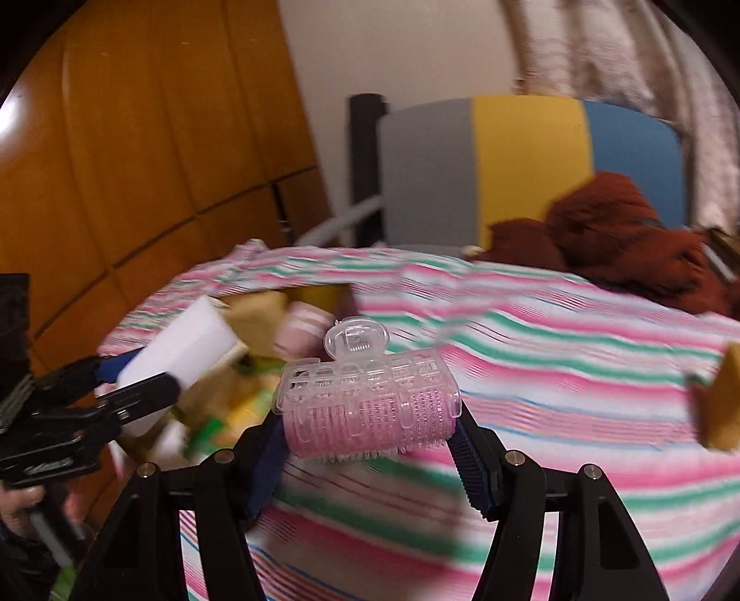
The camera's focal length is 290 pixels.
Input: What's the distance to the tricolour chair near (508, 167) from the camera position (cm)?
Output: 70.4 centimeters.
Input: What's the distance to the pink hair roller near (370, 406) from the camera position (cm)?
Output: 9.1 centimeters.
Input: What's the distance to the striped tablecloth near (555, 370) from the camera position (cm)?
Output: 21.8 centimeters.
Input: What's the distance to the spot at pixel (497, 273) from the camera position (cm)?
Output: 36.8 centimeters.
Input: What's the distance to the spot at pixel (228, 479) from the camera position (cm)?
Output: 6.5 centimeters.
Input: What's the distance to the spot at pixel (412, 476) from the camera position (cm)?
Output: 17.4 centimeters.
